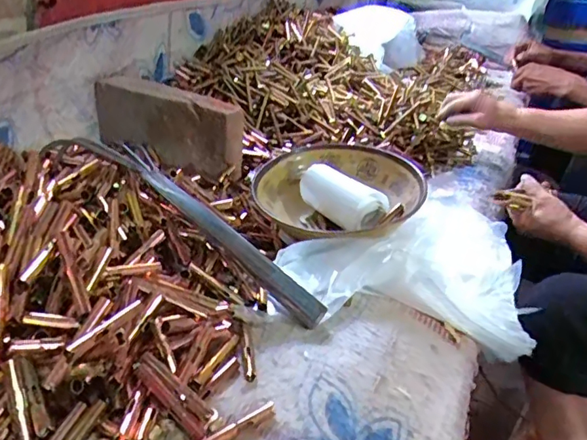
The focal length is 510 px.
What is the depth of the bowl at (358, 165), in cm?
60.5
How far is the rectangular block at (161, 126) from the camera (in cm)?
76.0
